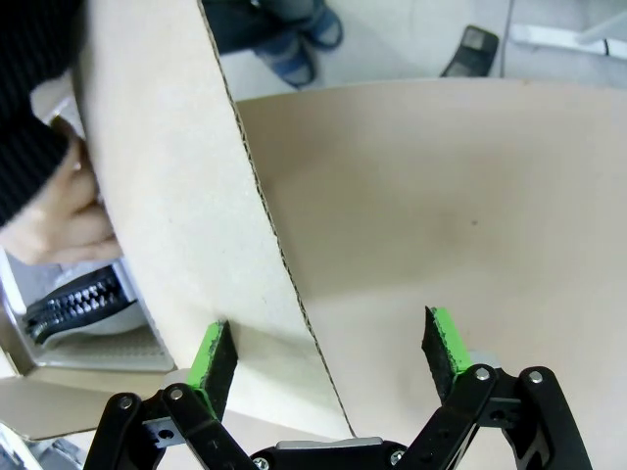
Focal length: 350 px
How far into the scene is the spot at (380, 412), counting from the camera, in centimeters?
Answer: About 29.1 cm from the camera.
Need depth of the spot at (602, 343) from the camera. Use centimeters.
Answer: I'd estimate 21.2 cm.
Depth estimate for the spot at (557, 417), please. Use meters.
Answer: I'd estimate 0.071 m.
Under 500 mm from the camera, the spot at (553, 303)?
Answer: yep
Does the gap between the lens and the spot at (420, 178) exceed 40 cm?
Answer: nope
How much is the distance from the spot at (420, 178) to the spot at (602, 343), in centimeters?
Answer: About 20.5 cm apart.
